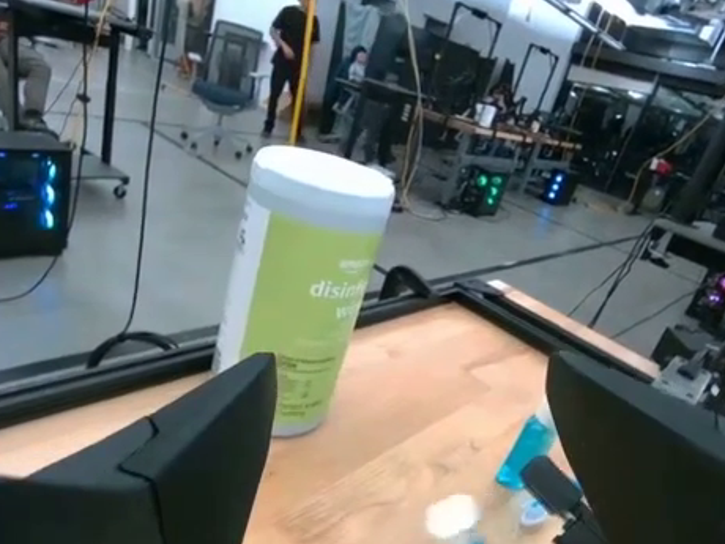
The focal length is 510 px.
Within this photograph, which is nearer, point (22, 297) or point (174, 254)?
point (22, 297)

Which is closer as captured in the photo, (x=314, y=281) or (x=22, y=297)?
(x=314, y=281)

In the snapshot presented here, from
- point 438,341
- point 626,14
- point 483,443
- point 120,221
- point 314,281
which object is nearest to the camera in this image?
point 314,281

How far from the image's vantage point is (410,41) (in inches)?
173.06

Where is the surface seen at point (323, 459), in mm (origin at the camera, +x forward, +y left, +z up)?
(410, 31, -152)

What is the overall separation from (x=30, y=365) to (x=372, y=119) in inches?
150.61

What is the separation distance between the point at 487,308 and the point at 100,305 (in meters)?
1.808

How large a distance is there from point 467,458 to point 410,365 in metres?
0.143

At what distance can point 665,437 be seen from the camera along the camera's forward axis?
70 millimetres

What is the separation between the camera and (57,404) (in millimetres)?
379

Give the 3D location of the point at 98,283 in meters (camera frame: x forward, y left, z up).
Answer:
(2.218, 1.152, -0.049)

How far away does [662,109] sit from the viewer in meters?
5.128

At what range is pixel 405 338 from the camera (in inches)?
25.10

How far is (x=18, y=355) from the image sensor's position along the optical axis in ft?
5.486

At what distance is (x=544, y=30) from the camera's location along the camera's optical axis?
523.6 centimetres

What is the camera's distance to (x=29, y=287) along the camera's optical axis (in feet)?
6.706

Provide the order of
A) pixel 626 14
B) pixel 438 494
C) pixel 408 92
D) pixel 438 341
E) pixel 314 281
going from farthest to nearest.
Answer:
pixel 626 14 → pixel 408 92 → pixel 438 341 → pixel 438 494 → pixel 314 281

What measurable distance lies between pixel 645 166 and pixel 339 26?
139.31 inches

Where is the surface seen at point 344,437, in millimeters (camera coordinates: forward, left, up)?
(440, 16, -143)

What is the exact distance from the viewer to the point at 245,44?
482.2 cm

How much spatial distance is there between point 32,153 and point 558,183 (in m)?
5.004

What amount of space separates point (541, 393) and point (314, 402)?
31.2 centimetres

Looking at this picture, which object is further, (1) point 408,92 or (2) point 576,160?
(2) point 576,160
